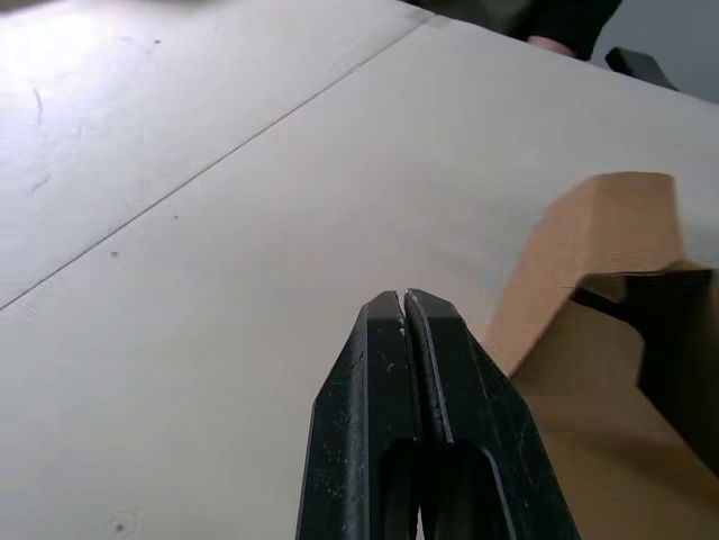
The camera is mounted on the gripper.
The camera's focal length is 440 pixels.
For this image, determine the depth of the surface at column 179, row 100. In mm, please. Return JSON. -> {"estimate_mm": 304}
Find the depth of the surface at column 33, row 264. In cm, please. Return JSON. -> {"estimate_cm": 19.7}
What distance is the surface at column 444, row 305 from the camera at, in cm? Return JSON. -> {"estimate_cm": 8.0}
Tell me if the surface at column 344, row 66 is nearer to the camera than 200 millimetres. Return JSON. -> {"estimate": false}
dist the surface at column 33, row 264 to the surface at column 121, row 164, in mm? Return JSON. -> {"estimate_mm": 79}
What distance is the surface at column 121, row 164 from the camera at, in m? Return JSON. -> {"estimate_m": 0.250}
